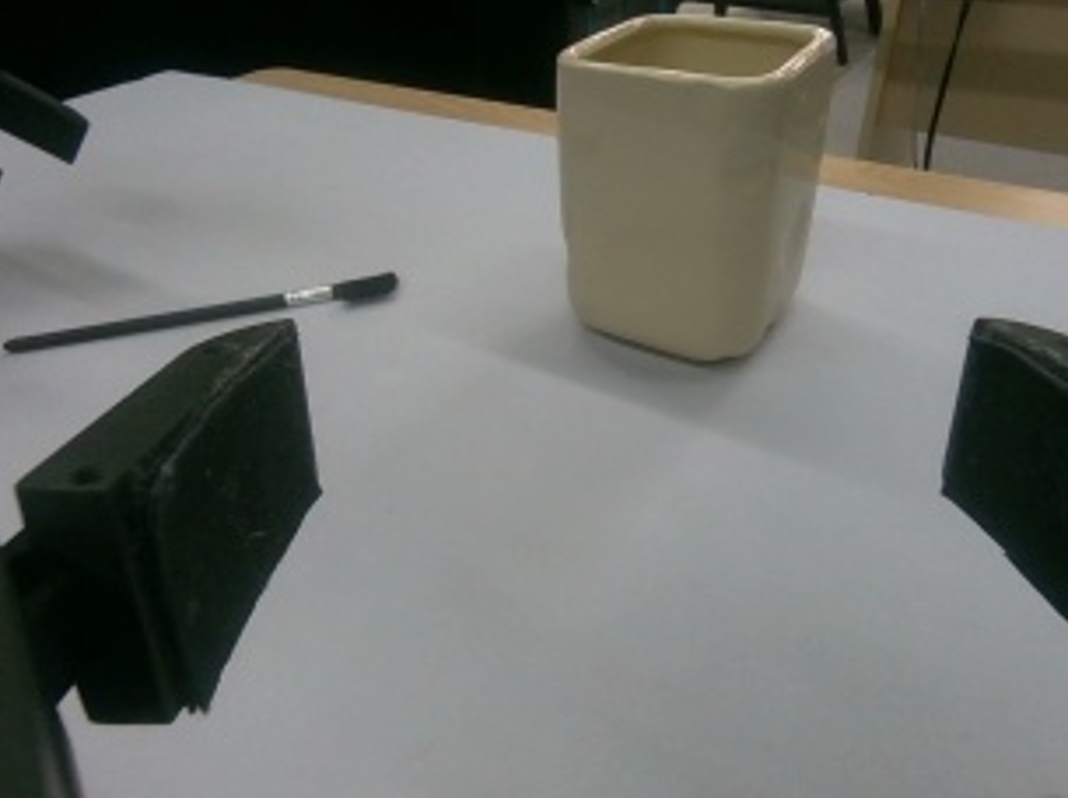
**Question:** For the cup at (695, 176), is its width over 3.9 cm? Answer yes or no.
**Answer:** Yes.

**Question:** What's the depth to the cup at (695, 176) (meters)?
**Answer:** Approx. 0.247 m.

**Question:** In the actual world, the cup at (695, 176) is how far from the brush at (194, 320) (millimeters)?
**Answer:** Approx. 228 mm.

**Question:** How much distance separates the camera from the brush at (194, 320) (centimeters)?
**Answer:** Approx. 33.4 cm.

